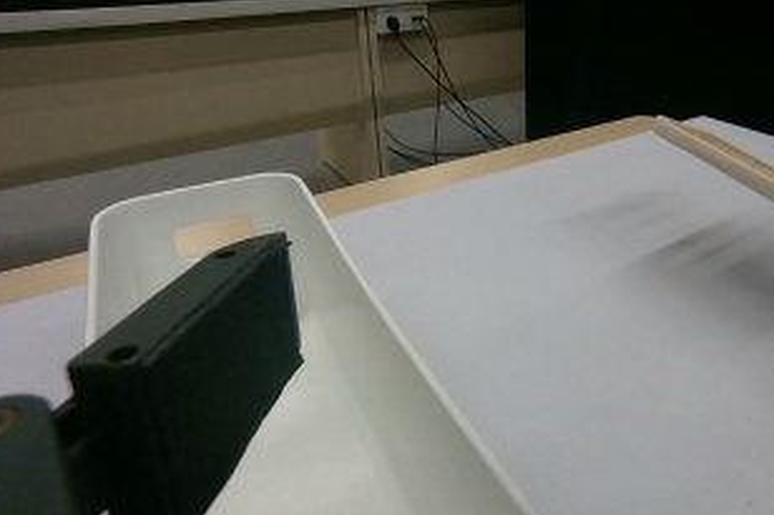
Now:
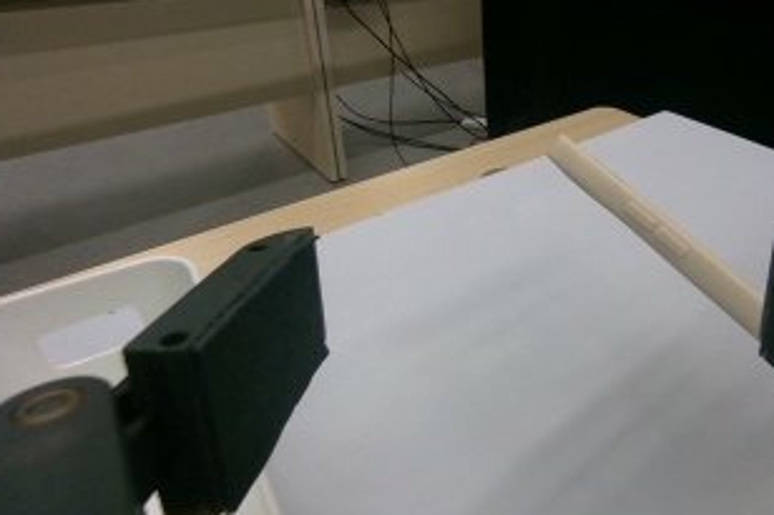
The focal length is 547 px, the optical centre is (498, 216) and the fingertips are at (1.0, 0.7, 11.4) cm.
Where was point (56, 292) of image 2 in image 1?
[184, 196]
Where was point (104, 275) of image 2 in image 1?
[224, 184]
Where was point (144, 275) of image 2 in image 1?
[262, 186]
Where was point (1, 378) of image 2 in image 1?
[147, 266]
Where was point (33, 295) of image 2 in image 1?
[164, 196]
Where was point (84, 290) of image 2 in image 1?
[209, 196]
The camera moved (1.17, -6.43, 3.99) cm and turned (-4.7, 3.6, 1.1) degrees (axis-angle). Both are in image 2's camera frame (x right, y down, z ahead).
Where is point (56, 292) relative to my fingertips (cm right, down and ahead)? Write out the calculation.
Same point in image 1: (184, 196)
Lens distortion: small
Corrected for the turn = (184, 196) rotated by (4.7, -3.6, -1.1) degrees = (134, 156)
Parallax in y = 156 - 292 = -136 px
Pixels from centre = 156 - 216 = -60 px
Depth = (focal length * move down - pixels from centre * move ahead) / parallax = (547 * (-6.43) - (-60) * 3.99) / (-136) = (-3517.21 - (-239.4)) / (-136) = -3277.81 / (-136) = 24.1 cm
Right of the camera: about -19.7 cm
Down from the camera: about 3.4 cm
From the fingertips = (right, down, depth) - fingertips = (-19.7, 3.4, 24.1) - (1.0, 0.7, 11.4) = (-20.7, 2.7, 12.7) cm
Between the fingers? no
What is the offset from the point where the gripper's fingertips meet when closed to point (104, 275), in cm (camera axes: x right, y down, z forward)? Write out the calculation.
Same point in image 1: (224, 184)
Lens distortion: small
Corrected for the turn = (224, 184) rotated by (4.7, -3.6, -1.1) degrees = (176, 143)
Parallax in y = 143 - 275 = -132 px
Pixels from centre = 143 - 216 = -73 px
Depth = (focal length * move down - pixels from centre * move ahead) / parallax = (547 * (-6.43) - (-73) * 3.99) / (-132) = (-3517.21 - (-291.27)) / (-132) = -3225.94 / (-132) = 24.4 cm
Right of the camera: about -17.8 cm
Down from the camera: about 2.7 cm
From the fingertips = (right, down, depth) - fingertips = (-17.8, 2.7, 24.4) - (1.0, 0.7, 11.4) = (-18.8, 2.0, 13.0) cm
Between the fingers? no
